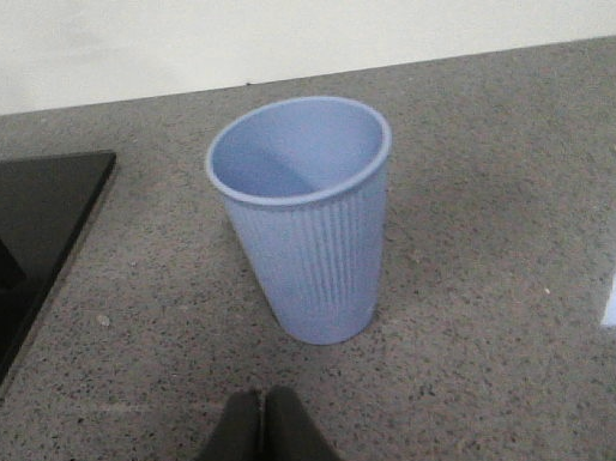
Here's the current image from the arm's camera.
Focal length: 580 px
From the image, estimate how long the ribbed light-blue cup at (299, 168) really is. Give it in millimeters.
117 millimeters

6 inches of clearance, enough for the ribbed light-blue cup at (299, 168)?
yes

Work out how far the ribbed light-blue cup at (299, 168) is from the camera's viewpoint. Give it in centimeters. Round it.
31 centimeters

